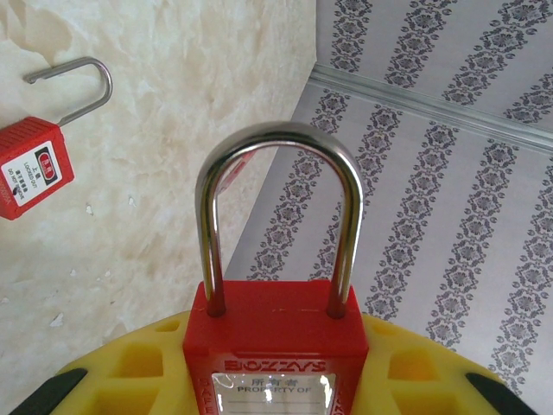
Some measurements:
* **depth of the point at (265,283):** 3.4 inches
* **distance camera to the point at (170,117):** 12.9 inches
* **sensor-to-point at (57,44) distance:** 7.6 inches
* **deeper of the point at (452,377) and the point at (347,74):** the point at (347,74)
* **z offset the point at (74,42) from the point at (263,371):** 5.1 inches
